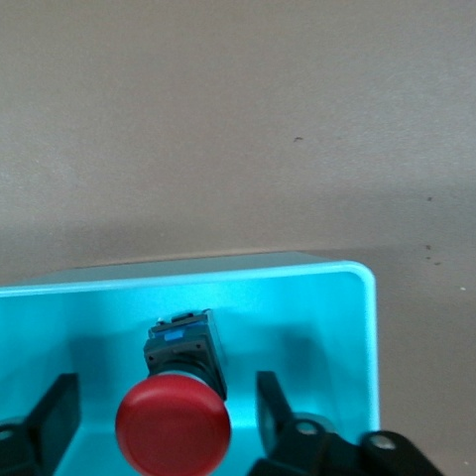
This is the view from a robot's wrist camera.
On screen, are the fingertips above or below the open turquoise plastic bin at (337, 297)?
Below.
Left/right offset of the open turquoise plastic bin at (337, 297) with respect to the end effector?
Right 6.7 cm.
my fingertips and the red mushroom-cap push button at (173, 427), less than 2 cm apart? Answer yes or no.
No.
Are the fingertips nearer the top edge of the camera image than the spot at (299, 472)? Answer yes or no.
Yes.
